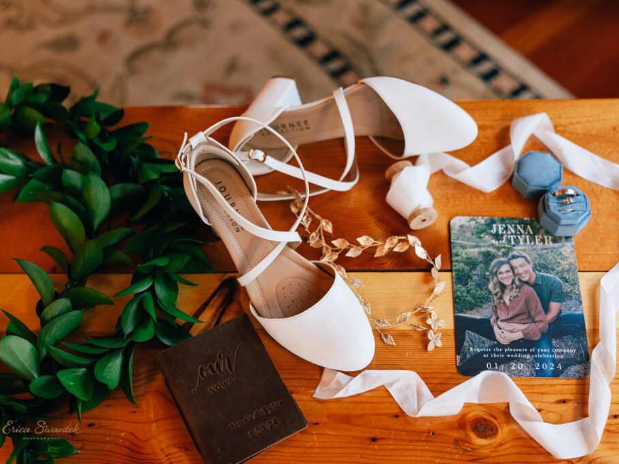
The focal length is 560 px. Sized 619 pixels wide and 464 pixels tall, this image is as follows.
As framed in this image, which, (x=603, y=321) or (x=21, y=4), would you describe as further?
(x=21, y=4)

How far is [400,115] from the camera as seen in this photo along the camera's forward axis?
2.72 feet

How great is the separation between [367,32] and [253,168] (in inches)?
31.3

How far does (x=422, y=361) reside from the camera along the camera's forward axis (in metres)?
0.77

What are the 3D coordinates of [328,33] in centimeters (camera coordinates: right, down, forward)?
(5, -53, 151)

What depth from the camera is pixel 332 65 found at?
4.85 feet

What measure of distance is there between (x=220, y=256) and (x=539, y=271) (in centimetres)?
46

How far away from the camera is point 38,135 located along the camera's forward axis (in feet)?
2.78

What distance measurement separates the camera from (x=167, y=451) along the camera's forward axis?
0.73 meters

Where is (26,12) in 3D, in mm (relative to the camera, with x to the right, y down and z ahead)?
(-807, -626, 1596)

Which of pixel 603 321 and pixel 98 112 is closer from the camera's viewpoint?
pixel 603 321

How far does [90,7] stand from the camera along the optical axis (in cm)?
159

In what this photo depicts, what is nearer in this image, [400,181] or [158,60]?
[400,181]

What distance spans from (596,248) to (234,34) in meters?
1.10

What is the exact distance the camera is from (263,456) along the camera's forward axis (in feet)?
2.39

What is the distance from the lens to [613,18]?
1.48m

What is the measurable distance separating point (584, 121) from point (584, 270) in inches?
10.0

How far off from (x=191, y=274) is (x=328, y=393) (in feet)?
0.88

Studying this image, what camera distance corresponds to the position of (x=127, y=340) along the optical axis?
2.43 ft

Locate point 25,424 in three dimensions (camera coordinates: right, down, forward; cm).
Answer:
(-37, 25, 74)

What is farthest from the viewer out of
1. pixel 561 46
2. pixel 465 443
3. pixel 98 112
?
pixel 561 46

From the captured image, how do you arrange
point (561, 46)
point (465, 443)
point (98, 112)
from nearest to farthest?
point (465, 443) < point (98, 112) < point (561, 46)

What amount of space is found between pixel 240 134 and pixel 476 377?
1.57 feet
